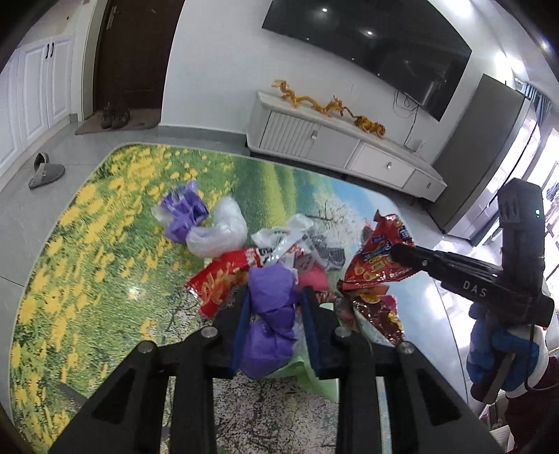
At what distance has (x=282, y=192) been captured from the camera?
32.0cm

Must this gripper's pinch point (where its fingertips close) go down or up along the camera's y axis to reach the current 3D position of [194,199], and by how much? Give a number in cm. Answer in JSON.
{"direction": "up", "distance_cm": 7.0}

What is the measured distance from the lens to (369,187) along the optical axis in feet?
5.22

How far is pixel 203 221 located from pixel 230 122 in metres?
1.25

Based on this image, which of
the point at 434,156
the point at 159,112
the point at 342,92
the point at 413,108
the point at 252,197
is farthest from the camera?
the point at 434,156

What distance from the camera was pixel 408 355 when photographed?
56 mm

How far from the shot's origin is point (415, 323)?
0.750ft

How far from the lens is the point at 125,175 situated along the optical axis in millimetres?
244

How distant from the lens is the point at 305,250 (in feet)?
0.61

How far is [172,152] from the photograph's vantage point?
0.31 meters

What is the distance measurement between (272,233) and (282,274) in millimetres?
103

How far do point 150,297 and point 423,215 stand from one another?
7.161 ft

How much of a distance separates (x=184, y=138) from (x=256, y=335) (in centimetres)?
147.9

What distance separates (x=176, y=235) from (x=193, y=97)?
4.323 feet

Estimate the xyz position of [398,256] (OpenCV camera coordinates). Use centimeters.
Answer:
(11.5, 2.0, 17.9)

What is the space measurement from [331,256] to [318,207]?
14.3 cm

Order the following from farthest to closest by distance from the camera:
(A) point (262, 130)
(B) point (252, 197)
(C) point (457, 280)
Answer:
(A) point (262, 130) > (B) point (252, 197) > (C) point (457, 280)

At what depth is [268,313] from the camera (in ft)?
0.35

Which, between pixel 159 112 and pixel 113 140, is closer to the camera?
pixel 113 140

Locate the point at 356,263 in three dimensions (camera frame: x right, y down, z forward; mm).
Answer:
(79, 27, 200)

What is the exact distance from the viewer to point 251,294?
0.11 metres

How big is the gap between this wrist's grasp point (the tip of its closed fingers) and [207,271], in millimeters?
75

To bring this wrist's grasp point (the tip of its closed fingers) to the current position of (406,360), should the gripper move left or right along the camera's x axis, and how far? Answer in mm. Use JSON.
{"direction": "right", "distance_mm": 44}

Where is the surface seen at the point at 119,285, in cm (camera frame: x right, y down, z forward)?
(-14.5, 4.6, 15.5)

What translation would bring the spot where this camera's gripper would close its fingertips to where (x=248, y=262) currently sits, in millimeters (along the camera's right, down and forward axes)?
(-21, -14, 30)

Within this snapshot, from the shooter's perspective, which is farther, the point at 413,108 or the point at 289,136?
the point at 413,108

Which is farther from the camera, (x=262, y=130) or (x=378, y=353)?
(x=262, y=130)
